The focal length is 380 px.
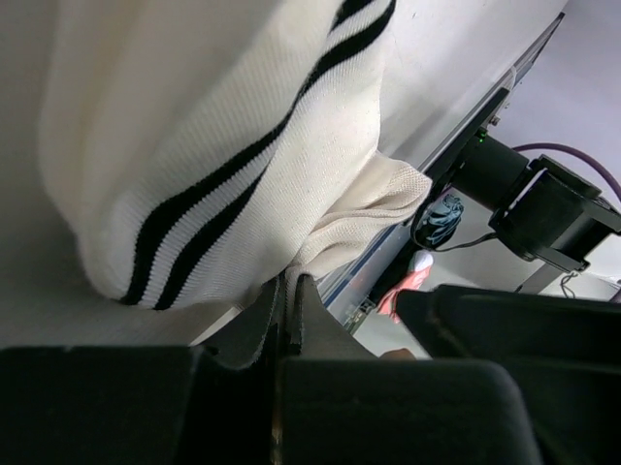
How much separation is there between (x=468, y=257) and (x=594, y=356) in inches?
37.05

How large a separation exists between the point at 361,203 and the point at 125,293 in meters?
0.099

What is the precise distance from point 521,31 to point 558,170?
12.6cm

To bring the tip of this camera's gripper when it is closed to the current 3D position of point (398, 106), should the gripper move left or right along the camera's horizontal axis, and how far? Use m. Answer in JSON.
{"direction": "right", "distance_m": 0.041}

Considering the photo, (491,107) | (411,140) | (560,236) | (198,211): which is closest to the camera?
(198,211)

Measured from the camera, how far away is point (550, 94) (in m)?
0.576

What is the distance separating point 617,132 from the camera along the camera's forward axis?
0.549m

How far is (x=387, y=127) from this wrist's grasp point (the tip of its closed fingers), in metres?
0.074

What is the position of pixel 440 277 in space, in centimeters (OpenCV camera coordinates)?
(39.4, 12.8, 113.9)

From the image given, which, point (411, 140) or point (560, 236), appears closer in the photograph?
point (411, 140)

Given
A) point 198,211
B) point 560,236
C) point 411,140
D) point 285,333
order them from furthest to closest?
point 560,236 → point 411,140 → point 285,333 → point 198,211

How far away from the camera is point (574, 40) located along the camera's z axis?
0.515 meters

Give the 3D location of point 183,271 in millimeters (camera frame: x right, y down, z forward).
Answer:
(-24, 7, 73)

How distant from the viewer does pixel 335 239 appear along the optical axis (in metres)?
0.146

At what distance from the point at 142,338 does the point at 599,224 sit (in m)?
0.378

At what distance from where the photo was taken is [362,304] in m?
0.792

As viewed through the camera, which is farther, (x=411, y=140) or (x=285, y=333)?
(x=411, y=140)

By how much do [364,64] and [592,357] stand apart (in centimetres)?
13.4

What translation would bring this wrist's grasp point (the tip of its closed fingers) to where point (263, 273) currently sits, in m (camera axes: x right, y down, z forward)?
(-0.009, -0.005, -0.022)

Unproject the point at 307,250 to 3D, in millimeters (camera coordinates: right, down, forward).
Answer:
(-1, 6, 144)

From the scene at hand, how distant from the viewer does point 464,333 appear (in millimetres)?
140

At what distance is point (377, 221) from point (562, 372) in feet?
0.282

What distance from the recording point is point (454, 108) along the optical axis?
0.270m

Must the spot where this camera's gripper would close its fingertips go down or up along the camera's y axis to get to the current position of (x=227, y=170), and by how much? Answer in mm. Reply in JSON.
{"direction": "up", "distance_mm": 28}

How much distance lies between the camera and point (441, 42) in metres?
0.144

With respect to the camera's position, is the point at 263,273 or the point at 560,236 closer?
the point at 263,273

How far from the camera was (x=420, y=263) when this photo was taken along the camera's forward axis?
730 millimetres
